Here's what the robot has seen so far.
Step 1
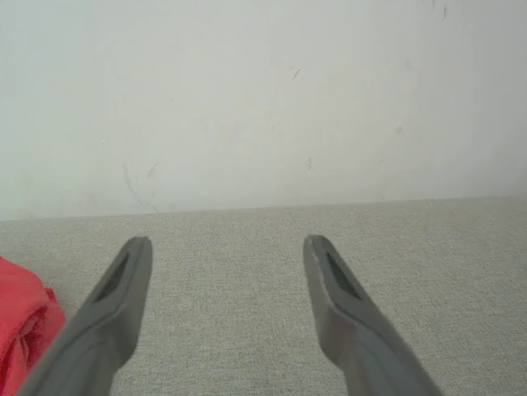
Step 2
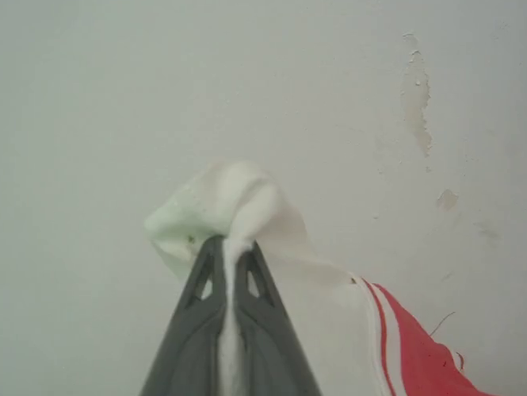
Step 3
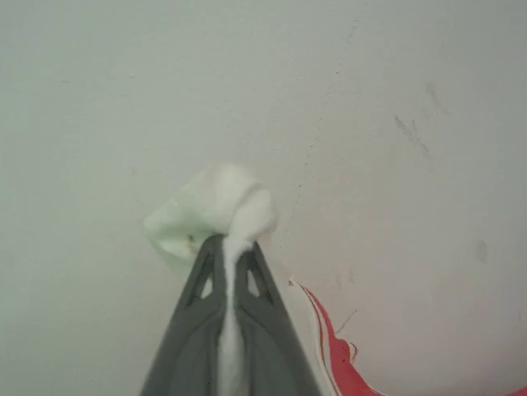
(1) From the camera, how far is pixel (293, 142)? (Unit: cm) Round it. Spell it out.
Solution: Twenty-one centimetres.
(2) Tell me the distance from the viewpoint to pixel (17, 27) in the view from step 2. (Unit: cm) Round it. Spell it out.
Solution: Twenty-six centimetres.
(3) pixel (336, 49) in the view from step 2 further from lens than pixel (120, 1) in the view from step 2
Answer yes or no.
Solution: Yes.
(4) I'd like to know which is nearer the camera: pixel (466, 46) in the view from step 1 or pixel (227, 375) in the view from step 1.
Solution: Pixel (227, 375) in the view from step 1.
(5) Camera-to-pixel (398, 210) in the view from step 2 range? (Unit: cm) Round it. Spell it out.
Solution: Thirty-three centimetres.
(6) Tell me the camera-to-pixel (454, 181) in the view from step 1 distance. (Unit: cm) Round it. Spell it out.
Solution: Sixty-two centimetres.
